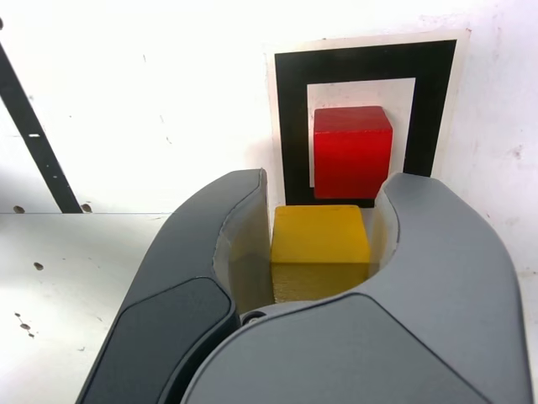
Jaw opening for the red cube?
A) 5.9 cm B) 3.9 cm

B

Compute the depth of the red cube in camera coordinates.
A) 27.9 cm B) 16.8 cm

B

I want to know how far the red cube @ [351, 136] is from the thin black strip @ [65, 204].
A) 11.0 cm B) 2.4 cm C) 23.5 cm D) 5.2 cm

C

